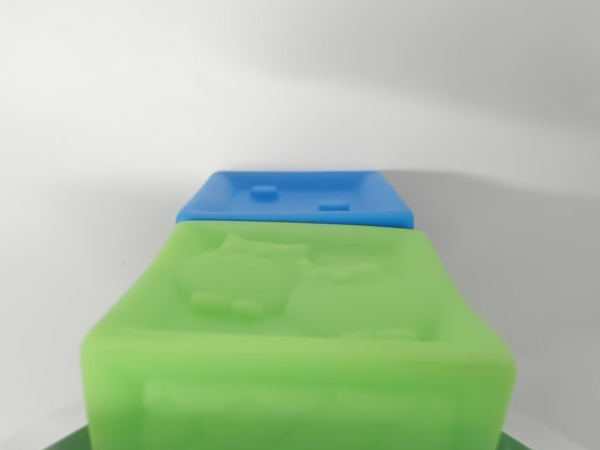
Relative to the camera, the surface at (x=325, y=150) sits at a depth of 164 millimeters.
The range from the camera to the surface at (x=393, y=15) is 153 millimeters.
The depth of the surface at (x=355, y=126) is 162 millimeters.
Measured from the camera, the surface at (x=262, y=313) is 79 millimeters away.
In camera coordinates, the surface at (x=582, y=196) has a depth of 166 millimeters.
